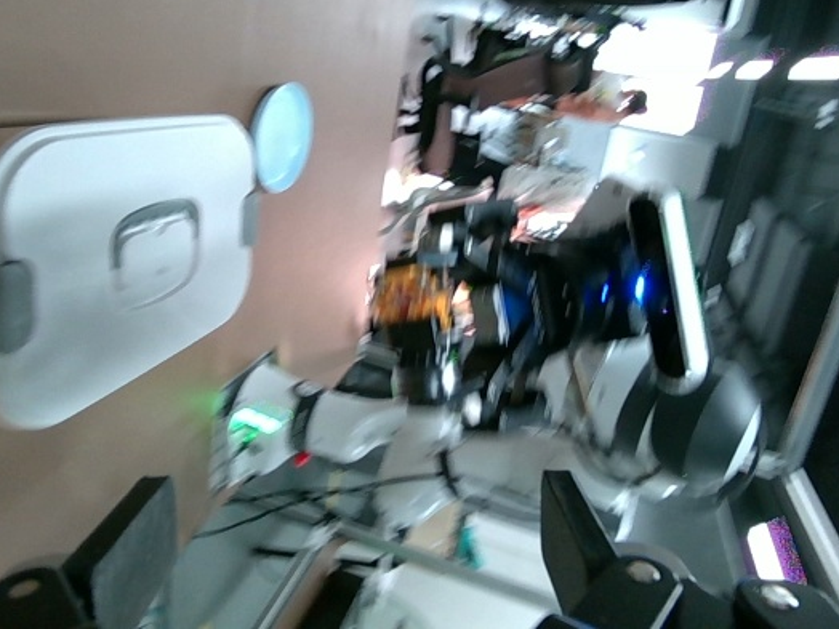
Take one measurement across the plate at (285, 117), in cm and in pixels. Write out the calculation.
Real size ~ 18.3 cm
Edges: (282, 85), (282, 191)
Size in the image = 191 - 85 = 106 px
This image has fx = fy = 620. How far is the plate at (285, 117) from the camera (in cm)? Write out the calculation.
Depth = focal length * real size / size in the image = 620 * 18.3 / 106 = 107.0 cm
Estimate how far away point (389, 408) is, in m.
1.078
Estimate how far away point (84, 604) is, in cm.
10.6
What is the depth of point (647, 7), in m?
1.464
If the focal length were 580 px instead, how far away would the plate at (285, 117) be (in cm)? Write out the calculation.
Depth = focal length * real size / size in the image = 580 * 18.3 / 106 = 100.1 cm
